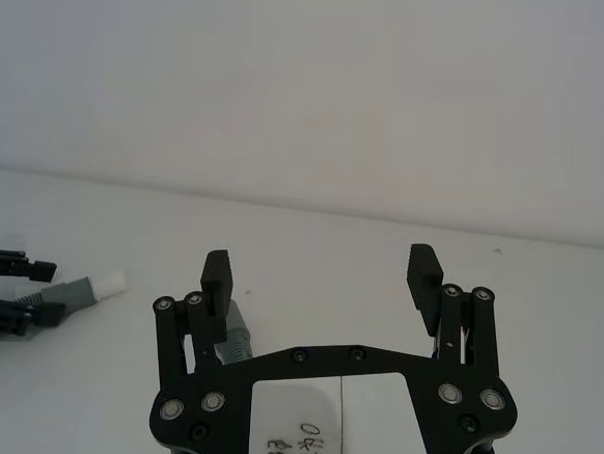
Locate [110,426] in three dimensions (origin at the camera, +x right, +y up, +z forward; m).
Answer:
(-0.124, -0.129, 0.265)

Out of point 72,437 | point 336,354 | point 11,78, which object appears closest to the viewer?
point 336,354

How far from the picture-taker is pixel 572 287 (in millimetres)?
395

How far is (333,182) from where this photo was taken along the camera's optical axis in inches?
18.39

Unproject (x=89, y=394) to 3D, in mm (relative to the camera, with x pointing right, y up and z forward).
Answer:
(-146, -115, 282)

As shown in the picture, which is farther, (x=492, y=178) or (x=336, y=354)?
(x=492, y=178)

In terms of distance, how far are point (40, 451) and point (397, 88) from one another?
0.398 m

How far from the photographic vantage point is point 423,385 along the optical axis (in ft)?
0.358

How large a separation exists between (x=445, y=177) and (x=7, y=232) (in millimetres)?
465

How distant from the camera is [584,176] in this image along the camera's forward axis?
41.2cm

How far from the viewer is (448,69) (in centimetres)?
37.6

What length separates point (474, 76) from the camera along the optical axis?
0.375 m

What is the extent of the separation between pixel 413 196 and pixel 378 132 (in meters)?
0.086

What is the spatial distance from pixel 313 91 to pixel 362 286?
0.655ft

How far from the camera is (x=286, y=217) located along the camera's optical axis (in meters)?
0.468

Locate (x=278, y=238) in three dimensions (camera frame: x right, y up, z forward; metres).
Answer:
(-0.025, -0.012, 0.436)

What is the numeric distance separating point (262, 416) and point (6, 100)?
0.543 meters

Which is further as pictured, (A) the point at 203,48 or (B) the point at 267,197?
(B) the point at 267,197

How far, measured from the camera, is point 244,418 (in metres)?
0.103

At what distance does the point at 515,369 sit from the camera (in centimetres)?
31.5

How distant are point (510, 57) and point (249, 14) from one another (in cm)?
24.3

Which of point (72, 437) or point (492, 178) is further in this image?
point (492, 178)

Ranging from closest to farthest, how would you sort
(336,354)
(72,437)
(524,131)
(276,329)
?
1. (336,354)
2. (72,437)
3. (276,329)
4. (524,131)
